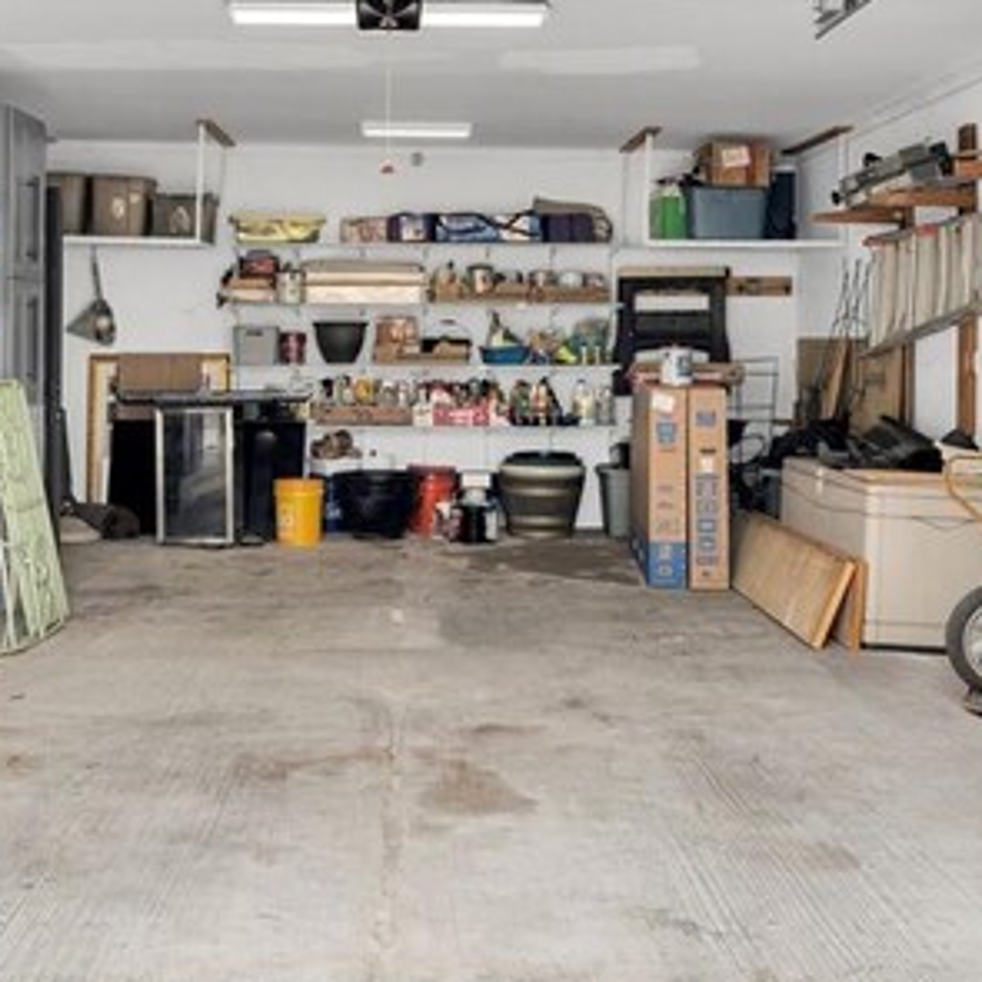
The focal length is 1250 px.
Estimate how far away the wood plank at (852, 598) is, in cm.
525.0
